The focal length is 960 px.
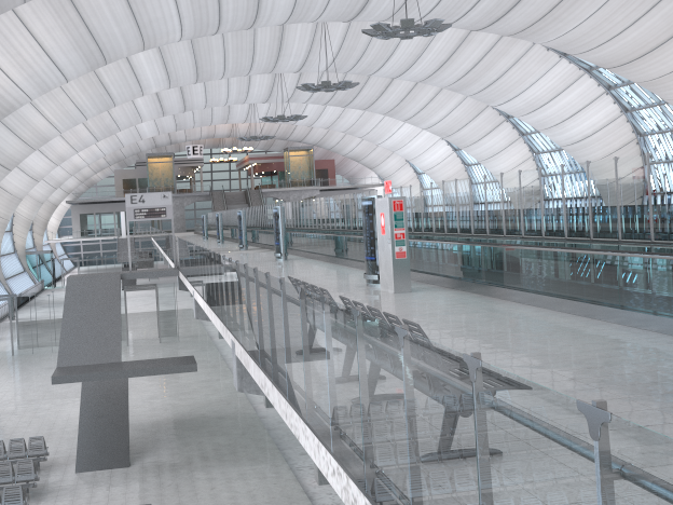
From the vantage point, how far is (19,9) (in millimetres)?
40480

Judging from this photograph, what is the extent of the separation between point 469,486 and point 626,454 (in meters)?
1.31

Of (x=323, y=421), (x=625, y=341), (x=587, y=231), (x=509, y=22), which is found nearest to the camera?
(x=323, y=421)

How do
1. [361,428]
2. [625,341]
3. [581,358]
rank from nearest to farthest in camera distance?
[361,428]
[581,358]
[625,341]

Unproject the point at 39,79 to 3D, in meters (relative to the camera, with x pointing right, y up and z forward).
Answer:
(-14.20, 8.27, 45.33)

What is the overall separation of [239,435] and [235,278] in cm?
1766

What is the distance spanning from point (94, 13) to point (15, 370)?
16972 millimetres

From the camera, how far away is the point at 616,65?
54.0 m

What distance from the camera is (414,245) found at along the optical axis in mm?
21007

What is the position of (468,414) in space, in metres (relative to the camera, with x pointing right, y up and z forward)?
(0.50, -0.61, 3.62)

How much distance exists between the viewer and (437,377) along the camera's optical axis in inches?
157

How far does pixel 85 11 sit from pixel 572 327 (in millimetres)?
35497

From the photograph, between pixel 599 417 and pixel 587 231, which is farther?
pixel 587 231

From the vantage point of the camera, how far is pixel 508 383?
3200 mm

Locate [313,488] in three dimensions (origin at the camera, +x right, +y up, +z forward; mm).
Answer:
(-564, -5716, 23512)

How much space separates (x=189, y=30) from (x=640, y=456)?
4756 cm

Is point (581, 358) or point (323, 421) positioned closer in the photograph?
point (323, 421)

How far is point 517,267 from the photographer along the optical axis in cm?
1536

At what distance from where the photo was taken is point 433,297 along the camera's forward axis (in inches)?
665

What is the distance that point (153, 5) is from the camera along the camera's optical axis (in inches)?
1726

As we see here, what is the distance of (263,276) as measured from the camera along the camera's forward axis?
31.0 ft

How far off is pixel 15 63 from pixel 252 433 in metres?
23.1
